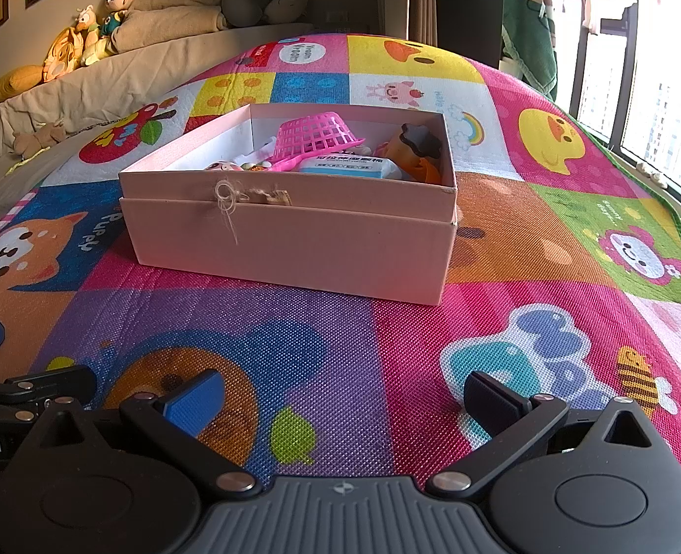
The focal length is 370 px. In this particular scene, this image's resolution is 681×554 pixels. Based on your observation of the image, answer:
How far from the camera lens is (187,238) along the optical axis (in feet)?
0.66

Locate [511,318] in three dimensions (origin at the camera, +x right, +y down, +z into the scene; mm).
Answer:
(95, 23, 187)

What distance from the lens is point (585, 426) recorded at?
2.78 inches

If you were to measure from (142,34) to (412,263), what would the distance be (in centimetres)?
139.3

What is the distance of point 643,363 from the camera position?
0.16 m

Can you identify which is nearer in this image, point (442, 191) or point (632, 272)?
point (442, 191)

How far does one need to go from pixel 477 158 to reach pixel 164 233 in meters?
0.35

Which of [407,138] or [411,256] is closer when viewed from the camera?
[411,256]

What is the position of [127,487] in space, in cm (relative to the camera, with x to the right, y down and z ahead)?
(-3.7, 3.6, 4.8)

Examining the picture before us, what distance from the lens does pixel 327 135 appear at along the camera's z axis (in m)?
0.26

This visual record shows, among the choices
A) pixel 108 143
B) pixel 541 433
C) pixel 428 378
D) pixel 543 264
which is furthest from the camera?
pixel 108 143

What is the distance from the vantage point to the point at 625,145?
1904mm

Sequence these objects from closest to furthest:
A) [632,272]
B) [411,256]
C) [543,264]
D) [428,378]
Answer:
[428,378] < [411,256] < [543,264] < [632,272]

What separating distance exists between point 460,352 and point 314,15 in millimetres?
1312

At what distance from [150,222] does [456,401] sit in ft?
0.64

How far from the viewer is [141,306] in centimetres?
19.5

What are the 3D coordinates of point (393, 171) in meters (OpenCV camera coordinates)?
(0.034, -0.068, 0.230)

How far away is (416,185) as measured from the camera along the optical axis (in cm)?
16.4

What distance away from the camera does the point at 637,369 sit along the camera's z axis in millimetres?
151

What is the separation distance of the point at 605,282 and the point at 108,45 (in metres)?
1.60

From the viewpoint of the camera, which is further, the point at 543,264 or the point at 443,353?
the point at 543,264

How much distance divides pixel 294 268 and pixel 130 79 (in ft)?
4.35

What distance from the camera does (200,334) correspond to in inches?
7.01
